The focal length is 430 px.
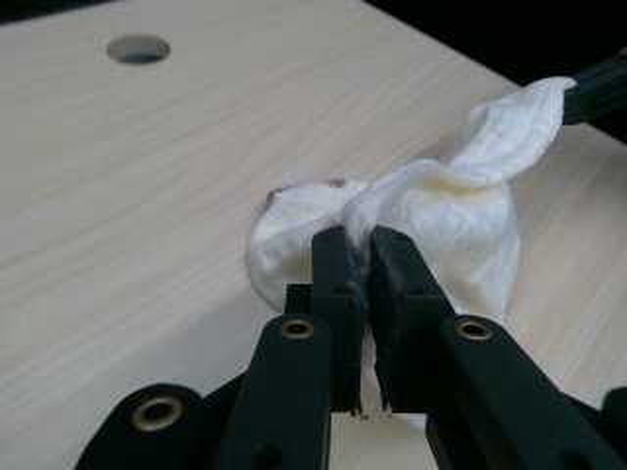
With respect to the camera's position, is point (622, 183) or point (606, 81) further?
point (622, 183)

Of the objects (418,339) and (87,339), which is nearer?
(418,339)

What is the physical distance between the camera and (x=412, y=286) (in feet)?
0.263

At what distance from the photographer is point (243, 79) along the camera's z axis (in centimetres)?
34.4

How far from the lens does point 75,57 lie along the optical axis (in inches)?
13.11

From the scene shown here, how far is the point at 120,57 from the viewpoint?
0.364m

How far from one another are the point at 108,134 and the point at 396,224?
223mm

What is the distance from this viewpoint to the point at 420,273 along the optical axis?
0.280 feet

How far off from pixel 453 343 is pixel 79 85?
33.6 centimetres

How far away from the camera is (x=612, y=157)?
341 mm

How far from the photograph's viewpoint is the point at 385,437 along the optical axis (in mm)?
185

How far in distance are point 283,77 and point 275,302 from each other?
21.7cm

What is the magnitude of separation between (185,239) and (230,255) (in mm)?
27

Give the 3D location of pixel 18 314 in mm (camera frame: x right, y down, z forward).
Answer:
(-138, 37, 200)

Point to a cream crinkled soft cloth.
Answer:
[453, 210]

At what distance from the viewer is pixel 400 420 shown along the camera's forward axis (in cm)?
18.9

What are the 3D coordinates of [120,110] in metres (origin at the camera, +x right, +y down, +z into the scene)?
(-0.136, -0.087, 0.300)

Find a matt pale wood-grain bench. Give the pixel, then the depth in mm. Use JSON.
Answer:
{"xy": [83, 196], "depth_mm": 248}
